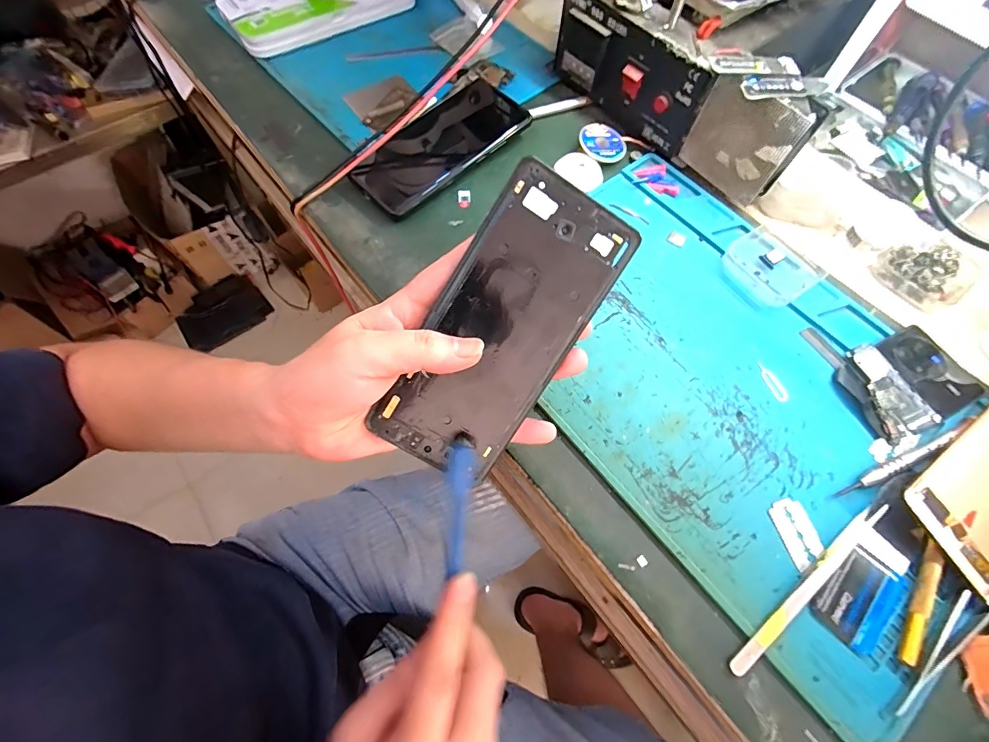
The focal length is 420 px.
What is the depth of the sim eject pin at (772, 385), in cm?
30.7
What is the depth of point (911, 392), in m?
0.30
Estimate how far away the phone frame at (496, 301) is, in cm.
22.7
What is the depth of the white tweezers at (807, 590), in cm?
24.7
